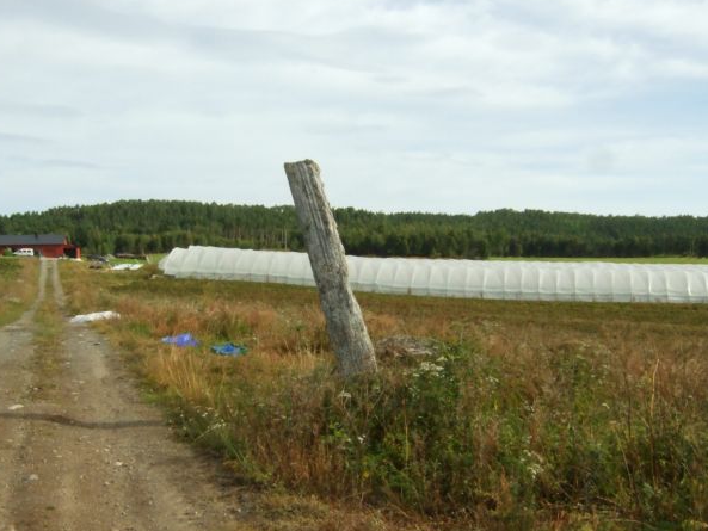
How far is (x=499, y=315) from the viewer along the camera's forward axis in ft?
115

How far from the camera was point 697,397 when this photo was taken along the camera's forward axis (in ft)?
22.4

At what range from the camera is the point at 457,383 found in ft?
21.7

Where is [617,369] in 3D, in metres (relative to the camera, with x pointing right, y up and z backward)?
(2.64, -1.04, -7.61)

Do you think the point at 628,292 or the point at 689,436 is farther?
the point at 628,292

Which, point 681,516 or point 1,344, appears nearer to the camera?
point 681,516

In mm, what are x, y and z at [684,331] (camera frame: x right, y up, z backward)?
(12978, -2597, -30043)

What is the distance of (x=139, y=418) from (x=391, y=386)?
3.30m

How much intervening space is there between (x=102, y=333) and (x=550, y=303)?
31509 mm

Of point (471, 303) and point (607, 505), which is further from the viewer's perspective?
point (471, 303)

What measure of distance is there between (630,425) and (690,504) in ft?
3.51

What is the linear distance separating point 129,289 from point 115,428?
38.1m

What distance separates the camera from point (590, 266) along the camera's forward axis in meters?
47.6

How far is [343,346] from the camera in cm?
767

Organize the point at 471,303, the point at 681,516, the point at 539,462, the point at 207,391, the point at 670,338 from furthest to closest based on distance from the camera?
the point at 471,303 > the point at 670,338 > the point at 207,391 > the point at 539,462 > the point at 681,516

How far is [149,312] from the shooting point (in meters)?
18.4

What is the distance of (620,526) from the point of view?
16.0 feet

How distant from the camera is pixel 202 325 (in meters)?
16.3

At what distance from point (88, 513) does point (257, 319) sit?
445 inches

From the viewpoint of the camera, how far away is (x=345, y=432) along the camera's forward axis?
640cm

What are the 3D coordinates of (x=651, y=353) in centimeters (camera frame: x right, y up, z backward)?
(367, -110, -942)

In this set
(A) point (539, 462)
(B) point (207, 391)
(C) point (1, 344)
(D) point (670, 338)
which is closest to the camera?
(A) point (539, 462)

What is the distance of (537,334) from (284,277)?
3872cm
